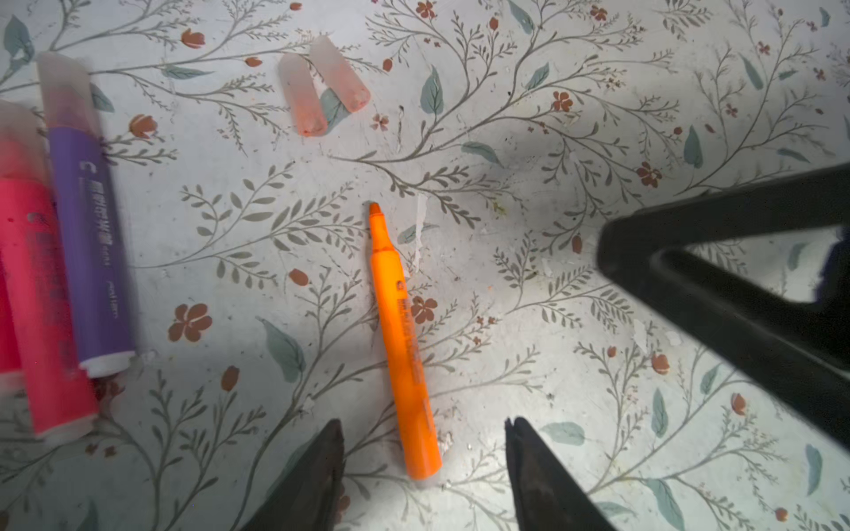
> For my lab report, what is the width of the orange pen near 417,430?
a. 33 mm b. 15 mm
b
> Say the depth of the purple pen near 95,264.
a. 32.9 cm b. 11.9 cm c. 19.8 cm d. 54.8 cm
b
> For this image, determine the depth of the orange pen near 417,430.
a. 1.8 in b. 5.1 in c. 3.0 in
b
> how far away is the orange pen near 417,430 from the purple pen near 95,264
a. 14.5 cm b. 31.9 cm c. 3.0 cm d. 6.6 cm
a
